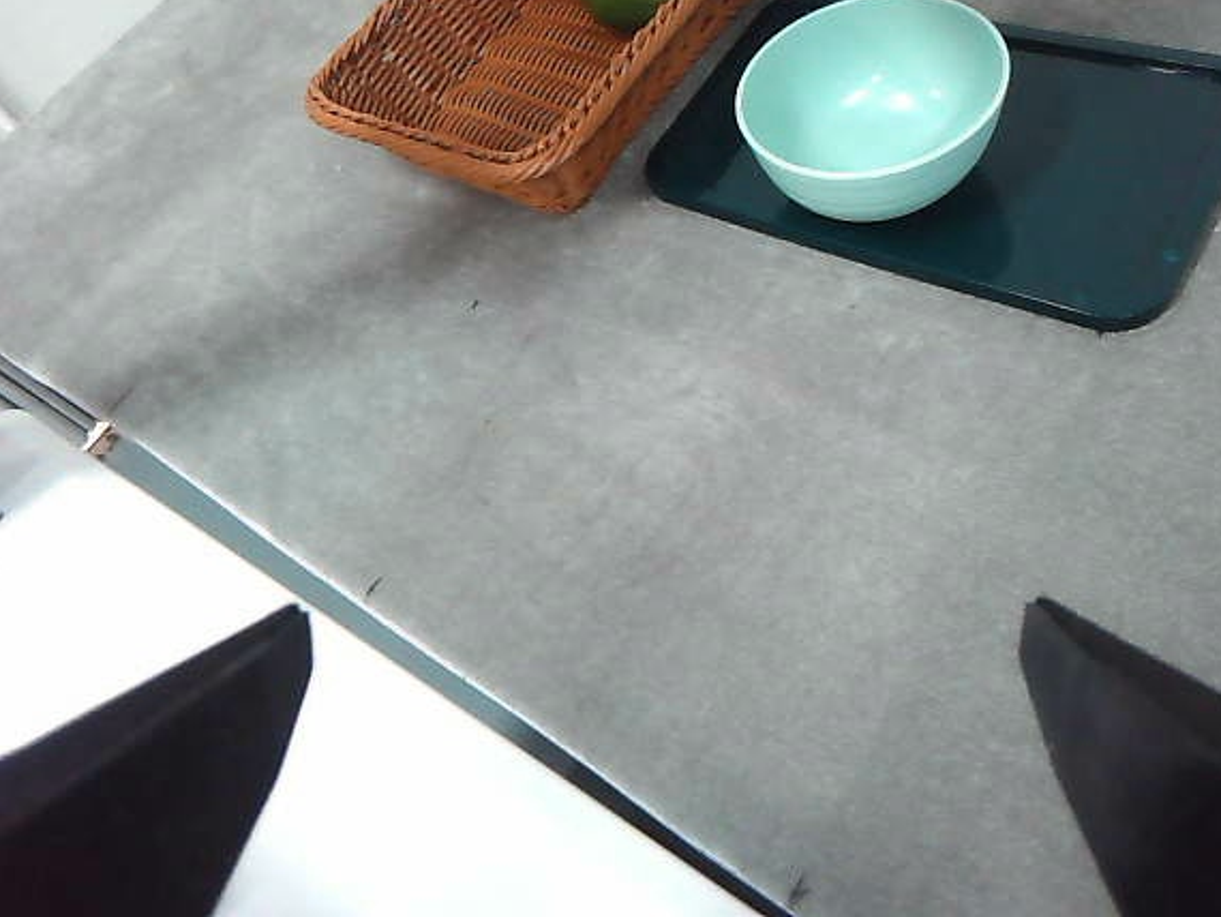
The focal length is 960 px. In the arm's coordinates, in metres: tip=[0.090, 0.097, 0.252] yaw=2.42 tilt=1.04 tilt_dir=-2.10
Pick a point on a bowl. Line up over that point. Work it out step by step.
Bowl: pixel (872, 106)
Spot straight below the gripper: below the picture
Offset right in the picture ≈ 0.041 m
Offset up in the picture ≈ 0.356 m
Picture right, in the arm's axes = (cos(yaw), sin(yaw)) = (cos(2.42), sin(2.42)) = (-0.751, 0.661)
Picture up, in the arm's axes = (-sin(yaw), cos(yaw)) = (-0.661, -0.751)
Move = offset right × picture right + offset up × picture up = 0.041 × (-0.751, 0.661) + 0.356 × (-0.661, -0.751) = (-0.266, -0.240) m
Target = tip + move = (0.090, 0.097) + (-0.266, -0.240) = (-0.176, -0.143) m
Distance to move = √((-0.266)² + (-0.240)²) = 0.358 m
Lined up already (within 0.02 m)? 0.358 ≥ 0.02, so no
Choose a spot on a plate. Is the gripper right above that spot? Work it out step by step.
Plate: pixel (1119, 170)
Spot straight below the gripper: below the picture
Offset right in the picture ≈ 0.141 m
Offset up in the picture ≈ 0.295 m
Picture right, in the arm's axes = (cos(yaw), sin(yaw)) = (cos(2.42), sin(2.42)) = (-0.751, 0.661)
Picture up, in the arm's axes = (-sin(yaw), cos(yaw)) = (-0.661, -0.751)
Move = offset right × picture right + offset up × picture up = 0.141 × (-0.751, 0.661) + 0.295 × (-0.661, -0.751) = (-0.301, -0.128) m
Target = tip + move = (0.090, 0.097) + (-0.301, -0.128) = (-0.211, -0.031) m
Distance to move = √((-0.301)² + (-0.128)²) = 0.327 m
Lined up (within 0.02 m)? 0.327 ≥ 0.02, so no
